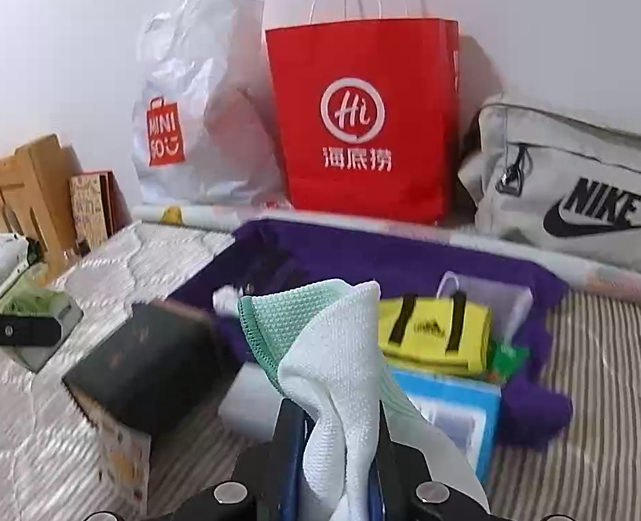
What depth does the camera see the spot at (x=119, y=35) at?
0.718 metres.
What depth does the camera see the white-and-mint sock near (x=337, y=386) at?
0.102 metres.
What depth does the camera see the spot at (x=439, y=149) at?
0.491 metres.
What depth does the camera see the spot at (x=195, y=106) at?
0.534 metres.
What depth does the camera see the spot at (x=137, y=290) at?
0.497 metres.
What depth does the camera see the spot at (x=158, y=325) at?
0.328 metres.
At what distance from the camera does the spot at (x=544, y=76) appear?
0.482 metres.
